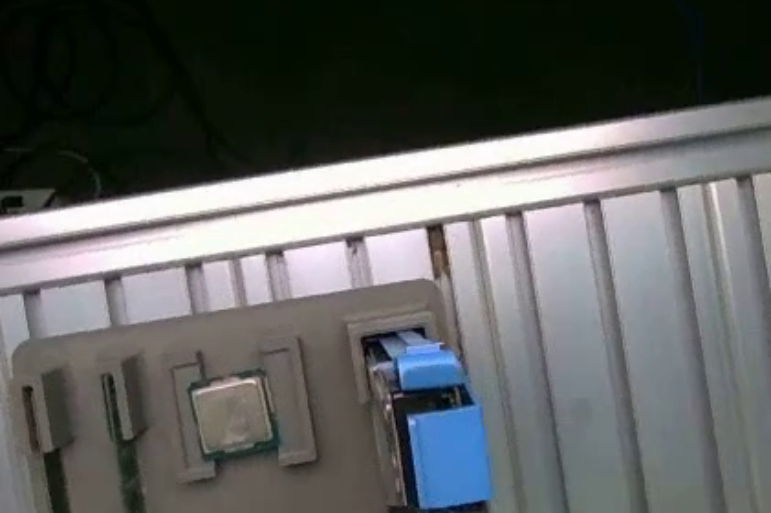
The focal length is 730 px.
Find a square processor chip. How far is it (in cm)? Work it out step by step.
Position in the image: (233, 413)
Edges: (225, 378), (240, 451)
Apparent size = √((240 - 225)² + (451 - 378)²) = 75 px
Real size ≈ 3.5 cm
Distance from the camera = focal length · real size / apparent size = 730 · 3.5 / 75 = 34.1 cm
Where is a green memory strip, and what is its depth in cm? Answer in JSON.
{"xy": [132, 501], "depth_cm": 32.7}
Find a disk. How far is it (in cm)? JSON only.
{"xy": [444, 442], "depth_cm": 19.8}
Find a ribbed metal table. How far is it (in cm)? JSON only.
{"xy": [713, 343], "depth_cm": 36.3}
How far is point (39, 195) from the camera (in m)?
1.159
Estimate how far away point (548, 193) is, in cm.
36.0
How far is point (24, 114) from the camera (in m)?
1.171
